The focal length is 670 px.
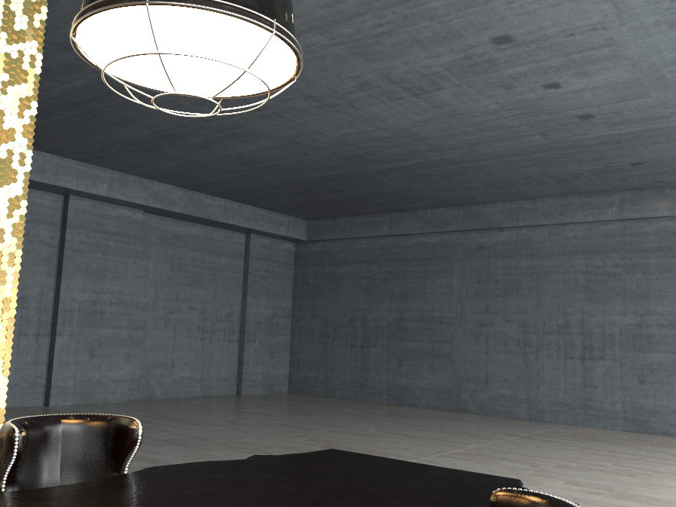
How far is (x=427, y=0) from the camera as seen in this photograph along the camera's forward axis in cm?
574

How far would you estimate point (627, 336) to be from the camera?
12218 millimetres

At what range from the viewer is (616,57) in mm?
6747

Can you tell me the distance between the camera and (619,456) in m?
9.15

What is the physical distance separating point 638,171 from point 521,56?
17.1 ft

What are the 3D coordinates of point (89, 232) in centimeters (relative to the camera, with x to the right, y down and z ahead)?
(-468, -40, 1247)

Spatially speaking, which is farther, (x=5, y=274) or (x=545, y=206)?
(x=545, y=206)

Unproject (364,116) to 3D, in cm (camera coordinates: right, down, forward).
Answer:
(35, -181, 880)

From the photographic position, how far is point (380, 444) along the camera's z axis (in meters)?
9.20

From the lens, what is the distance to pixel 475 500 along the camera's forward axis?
7.21 feet

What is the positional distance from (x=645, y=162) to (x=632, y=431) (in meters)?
4.83

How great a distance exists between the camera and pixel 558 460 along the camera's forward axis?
28.2 feet

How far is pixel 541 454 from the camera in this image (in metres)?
9.03

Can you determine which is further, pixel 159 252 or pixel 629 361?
pixel 159 252

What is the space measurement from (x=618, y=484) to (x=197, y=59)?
693 centimetres

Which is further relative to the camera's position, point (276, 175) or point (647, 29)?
point (276, 175)

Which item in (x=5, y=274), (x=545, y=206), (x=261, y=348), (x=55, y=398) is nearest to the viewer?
(x=5, y=274)

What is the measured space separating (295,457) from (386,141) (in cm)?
754

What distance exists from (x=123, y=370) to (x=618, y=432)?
9215mm

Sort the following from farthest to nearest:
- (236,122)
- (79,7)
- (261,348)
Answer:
(261,348) > (236,122) > (79,7)

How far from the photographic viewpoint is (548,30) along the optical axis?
622 centimetres

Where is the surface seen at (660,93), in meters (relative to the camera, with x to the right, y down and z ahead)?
(3.66, -1.81, 7.66)

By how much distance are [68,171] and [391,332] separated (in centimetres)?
766
